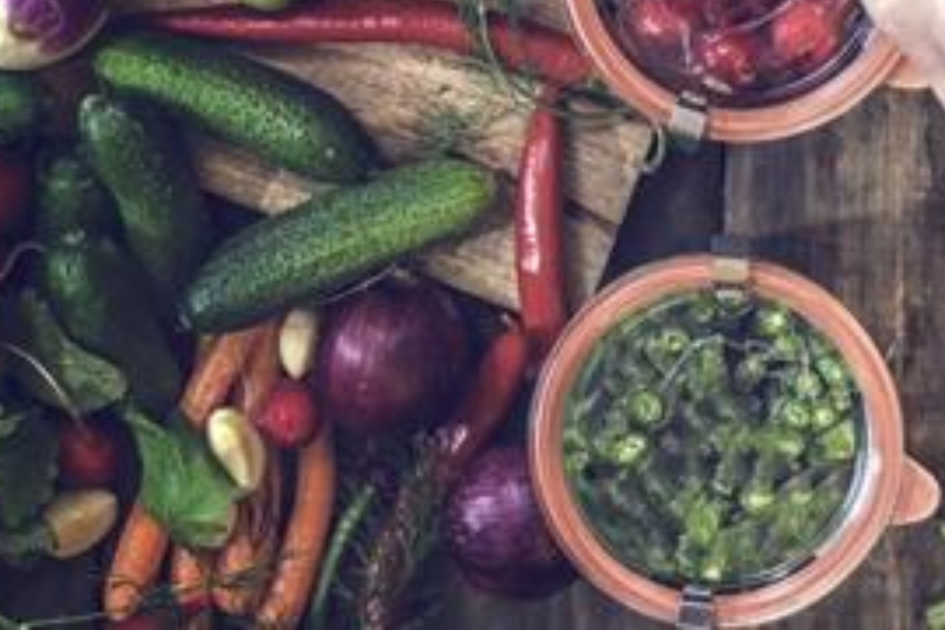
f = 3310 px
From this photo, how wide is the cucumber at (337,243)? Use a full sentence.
The physical width of the cucumber at (337,243) comes out to 27 mm.
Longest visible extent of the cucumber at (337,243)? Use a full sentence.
The longest side of the cucumber at (337,243) is approximately 99 mm.
